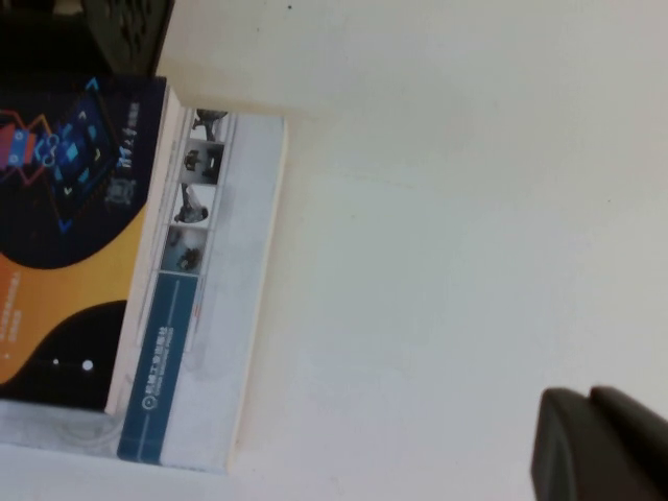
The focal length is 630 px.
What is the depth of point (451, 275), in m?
0.37
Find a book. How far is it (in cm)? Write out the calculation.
Location: (138, 195)
Edges: (99, 455), (147, 79)
Span in pixels = √((147 - 99)² + (455 - 79)²) = 379 px
True span ≈ 19.8 cm
Distance from the camera = focal length · true span / span in pixels = 630 · 19.8 / 379 = 32.9 cm
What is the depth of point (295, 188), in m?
0.38
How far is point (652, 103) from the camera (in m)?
0.40
